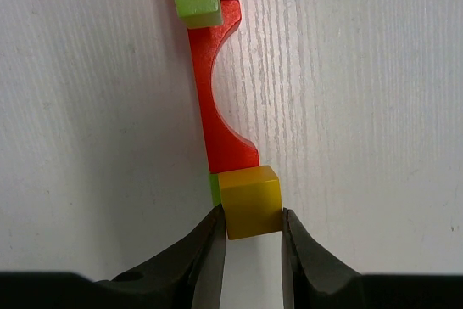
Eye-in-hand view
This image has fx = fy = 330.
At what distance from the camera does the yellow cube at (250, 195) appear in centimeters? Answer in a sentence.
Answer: It's roughly 14.0 centimeters from the lens.
